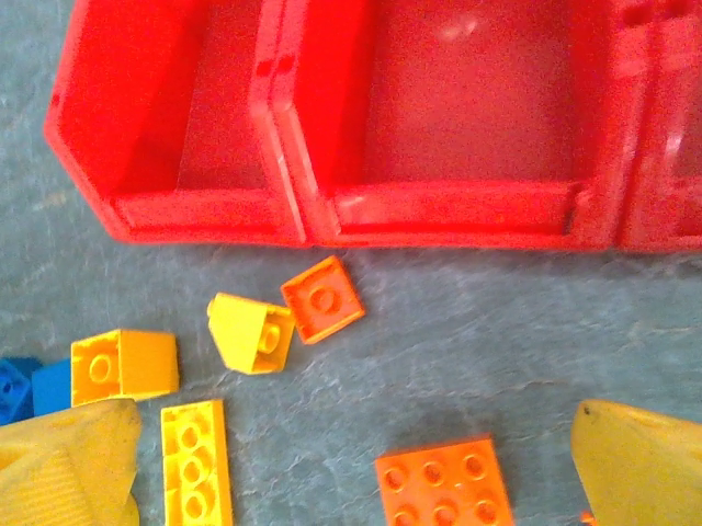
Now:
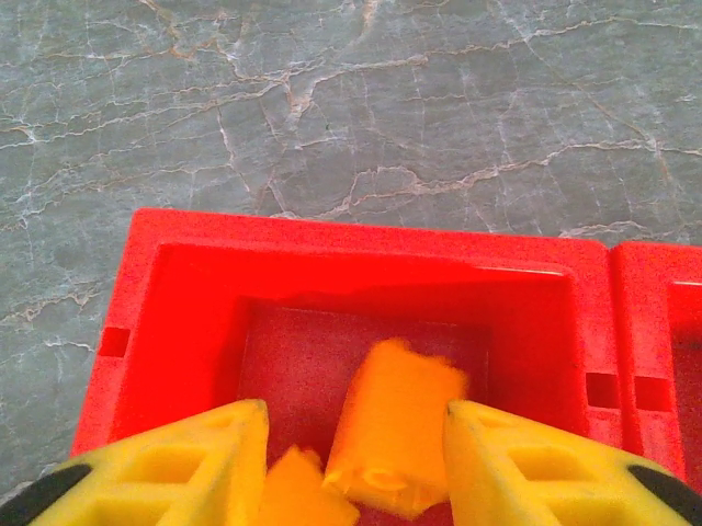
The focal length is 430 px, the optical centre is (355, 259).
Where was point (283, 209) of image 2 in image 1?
out of view
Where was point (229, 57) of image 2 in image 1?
out of view
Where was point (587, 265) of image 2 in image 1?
out of view
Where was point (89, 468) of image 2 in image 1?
on the gripper
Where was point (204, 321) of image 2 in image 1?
out of view
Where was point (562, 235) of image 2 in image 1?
out of view
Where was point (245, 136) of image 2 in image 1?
out of view
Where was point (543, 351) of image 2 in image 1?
out of view
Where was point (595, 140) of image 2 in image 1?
out of view
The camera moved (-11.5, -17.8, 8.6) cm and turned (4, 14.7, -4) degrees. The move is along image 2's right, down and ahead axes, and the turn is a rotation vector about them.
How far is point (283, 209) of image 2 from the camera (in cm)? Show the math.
Same point in image 1: out of view, so can't triangulate
Estimated depth ≈ 19.6 cm
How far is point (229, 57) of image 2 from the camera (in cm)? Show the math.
Same point in image 1: out of view, so can't triangulate
Estimated depth ≈ 22.3 cm
